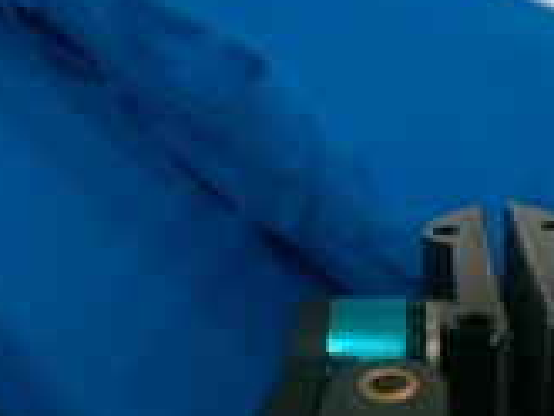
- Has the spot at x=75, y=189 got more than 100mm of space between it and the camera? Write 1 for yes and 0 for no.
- 1
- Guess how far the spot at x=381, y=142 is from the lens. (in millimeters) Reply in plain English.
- Along the camera's viewing axis, the spot at x=381, y=142 is 180mm out.
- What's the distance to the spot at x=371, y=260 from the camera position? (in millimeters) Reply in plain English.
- The z-distance from the camera to the spot at x=371, y=260 is 146mm.
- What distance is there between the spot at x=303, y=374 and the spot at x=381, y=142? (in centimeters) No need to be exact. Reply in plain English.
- The 3D distance between the spot at x=303, y=374 and the spot at x=381, y=142 comes to 11cm.
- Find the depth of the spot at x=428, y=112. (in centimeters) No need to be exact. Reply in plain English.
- From the lens, the spot at x=428, y=112 is about 19cm away.
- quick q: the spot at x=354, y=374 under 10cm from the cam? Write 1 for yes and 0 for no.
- 1
